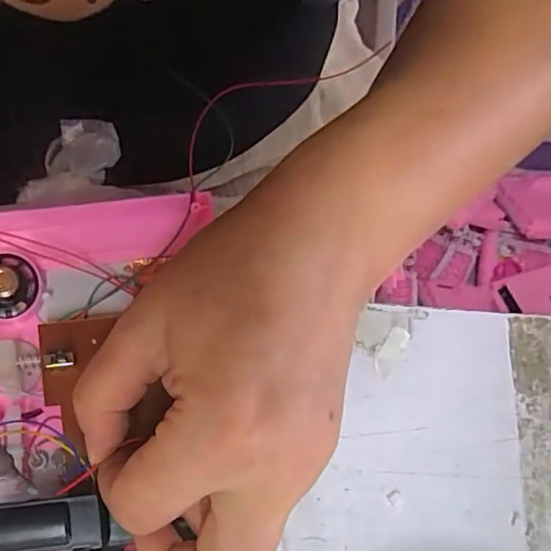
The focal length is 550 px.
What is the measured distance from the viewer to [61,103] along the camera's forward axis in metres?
0.305

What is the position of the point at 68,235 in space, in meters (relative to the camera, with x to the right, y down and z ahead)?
(-0.093, -0.016, 0.242)

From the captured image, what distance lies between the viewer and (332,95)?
410mm

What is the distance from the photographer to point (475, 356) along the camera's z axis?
29.8cm

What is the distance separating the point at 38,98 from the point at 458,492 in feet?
0.964

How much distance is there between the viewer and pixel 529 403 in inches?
11.50

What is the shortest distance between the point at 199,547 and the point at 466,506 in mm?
160

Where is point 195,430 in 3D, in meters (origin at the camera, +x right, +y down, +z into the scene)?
(-0.022, 0.043, 0.143)

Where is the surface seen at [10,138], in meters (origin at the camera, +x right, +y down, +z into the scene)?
(-0.151, -0.074, 0.315)

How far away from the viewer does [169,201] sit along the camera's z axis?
0.251m

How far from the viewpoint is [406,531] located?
25.3 centimetres

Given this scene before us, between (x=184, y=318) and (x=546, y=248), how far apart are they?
3.415ft

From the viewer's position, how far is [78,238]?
24.3 cm

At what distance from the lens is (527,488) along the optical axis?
0.905 feet

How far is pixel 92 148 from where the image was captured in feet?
0.860
